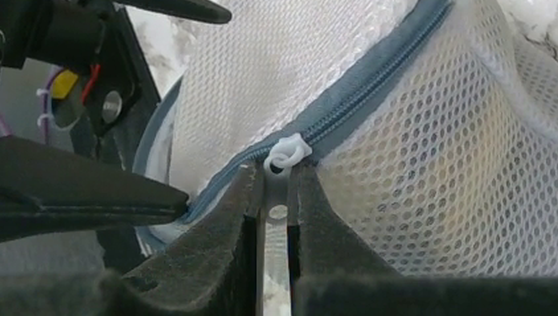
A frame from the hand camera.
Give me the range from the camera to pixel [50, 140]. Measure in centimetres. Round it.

61 cm

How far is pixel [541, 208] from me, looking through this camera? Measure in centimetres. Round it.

17 cm

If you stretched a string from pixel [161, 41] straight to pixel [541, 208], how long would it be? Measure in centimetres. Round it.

40 cm

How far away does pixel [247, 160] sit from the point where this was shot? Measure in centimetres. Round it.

15 cm

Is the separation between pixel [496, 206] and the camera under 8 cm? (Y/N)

N

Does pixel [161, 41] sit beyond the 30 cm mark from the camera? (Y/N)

Y

